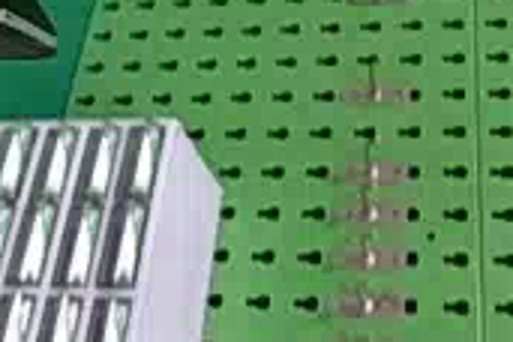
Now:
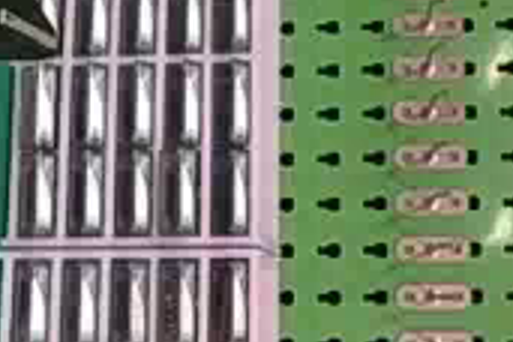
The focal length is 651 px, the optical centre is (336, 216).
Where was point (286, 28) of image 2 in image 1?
[220, 255]
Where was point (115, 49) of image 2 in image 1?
[2, 277]
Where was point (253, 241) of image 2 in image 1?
out of view
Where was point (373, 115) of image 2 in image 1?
out of view
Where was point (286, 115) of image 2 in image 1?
out of view
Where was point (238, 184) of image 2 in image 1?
out of view
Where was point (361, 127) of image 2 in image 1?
out of view
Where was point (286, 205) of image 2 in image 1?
out of view
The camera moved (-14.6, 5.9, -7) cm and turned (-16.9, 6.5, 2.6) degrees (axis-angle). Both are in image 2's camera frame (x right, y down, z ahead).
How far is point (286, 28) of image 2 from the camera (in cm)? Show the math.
Same point in image 1: (220, 255)
Lens distortion: small
Corrected for the turn = (220, 255) rotated by (16.9, -6.5, -2.6) degrees = (135, 66)
Parallax in x = 135 - 286 = -151 px
Pixels from centre = 135 - 336 = -201 px
Depth = (focal length * move right - pixels from centre * move ahead) / parallax = (651 * (-14.6) - (-201) * (-7)) / (-151) = (-9504.6 - 1407) / (-151) = -10911.6 / (-151) = 72.3 cm
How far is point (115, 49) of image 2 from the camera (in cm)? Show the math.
Same point in image 1: (2, 277)
Lens distortion: small
Corrected for the turn = (2, 277) rotated by (16.9, -6.5, -2.6) degrees = (-104, 99)
Parallax in x = -104 - 115 = -219 px
Pixels from centre = -104 - 336 = -440 px
Depth = (focal length * move right - pixels from centre * move ahead) / parallax = (651 * (-14.6) - (-440) * (-7)) / (-219) = (-9504.6 - 3080) / (-219) = -12584.6 / (-219) = 57.5 cm
